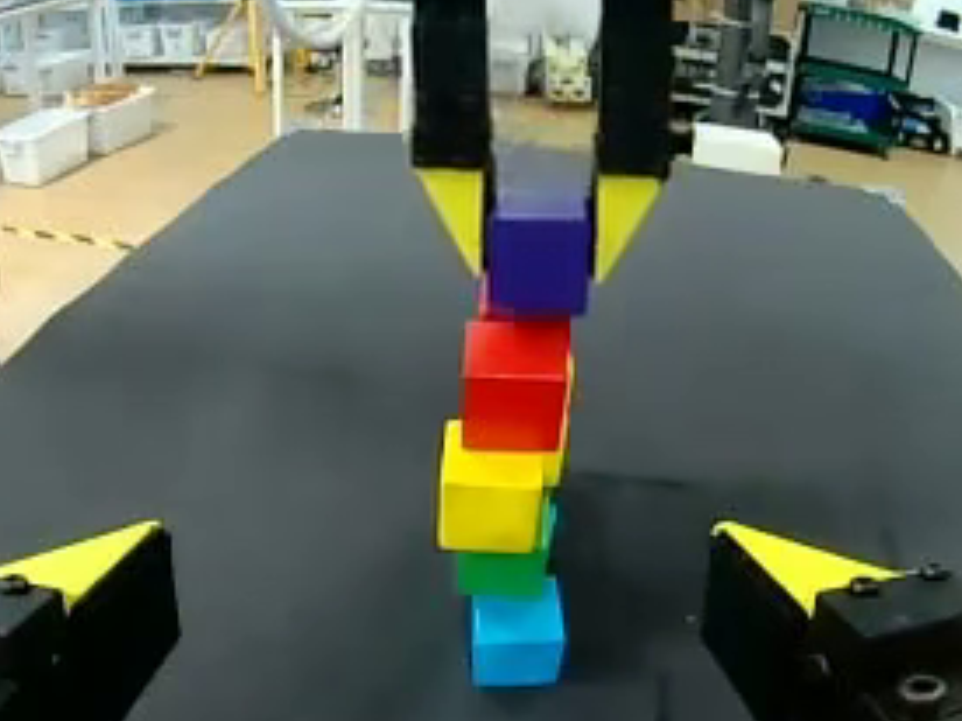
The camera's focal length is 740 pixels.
Quick one: depth of the red cube near (519, 355)?
approx. 8.6 inches
Exceeds 0.73 inches in width: the red cube near (519, 355)? Answer yes or no.
yes
Find the real distance, not the image one, between the yellow cube near (487, 491) and the little purple cube near (540, 222).
approx. 3.1 inches
